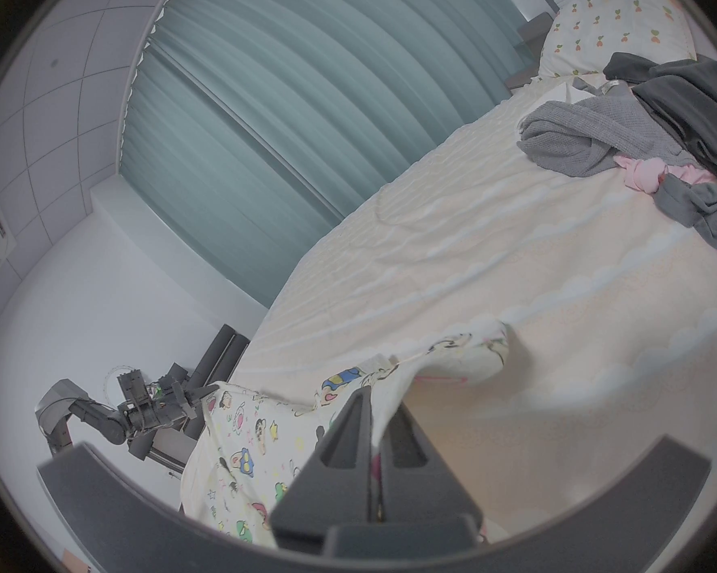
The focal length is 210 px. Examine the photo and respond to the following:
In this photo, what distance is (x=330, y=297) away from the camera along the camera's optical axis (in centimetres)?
50.9

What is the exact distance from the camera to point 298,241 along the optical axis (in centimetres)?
167.4

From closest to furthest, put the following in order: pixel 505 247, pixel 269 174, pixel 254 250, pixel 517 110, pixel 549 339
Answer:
1. pixel 549 339
2. pixel 505 247
3. pixel 517 110
4. pixel 269 174
5. pixel 254 250

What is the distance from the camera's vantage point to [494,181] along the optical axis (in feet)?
0.933

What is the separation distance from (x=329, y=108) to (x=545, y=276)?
1339mm

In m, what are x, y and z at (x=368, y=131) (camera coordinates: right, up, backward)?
(0.048, 0.882, -1.018)

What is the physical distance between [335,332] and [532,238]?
0.328 meters

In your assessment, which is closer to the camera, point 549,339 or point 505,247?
point 549,339

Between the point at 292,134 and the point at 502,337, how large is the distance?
4.848ft

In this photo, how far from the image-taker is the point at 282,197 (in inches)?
55.90

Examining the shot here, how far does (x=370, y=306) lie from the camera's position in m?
0.338

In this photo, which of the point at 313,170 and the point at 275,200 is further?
the point at 275,200

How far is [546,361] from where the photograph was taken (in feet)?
0.353

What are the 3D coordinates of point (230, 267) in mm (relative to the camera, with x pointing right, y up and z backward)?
(-1430, 204, -2119)

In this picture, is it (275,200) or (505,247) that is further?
(275,200)

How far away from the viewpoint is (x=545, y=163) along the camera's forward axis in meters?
0.201

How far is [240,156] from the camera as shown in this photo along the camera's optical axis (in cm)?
124.4

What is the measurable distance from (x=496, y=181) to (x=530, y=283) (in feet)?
0.745

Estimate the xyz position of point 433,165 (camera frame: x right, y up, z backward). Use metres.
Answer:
(0.250, 0.406, -0.614)

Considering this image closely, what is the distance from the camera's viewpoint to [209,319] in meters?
2.087

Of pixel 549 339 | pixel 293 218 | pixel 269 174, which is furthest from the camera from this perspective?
pixel 293 218

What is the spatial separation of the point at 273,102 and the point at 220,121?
0.468 metres

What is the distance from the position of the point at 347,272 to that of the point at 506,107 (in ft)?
2.599
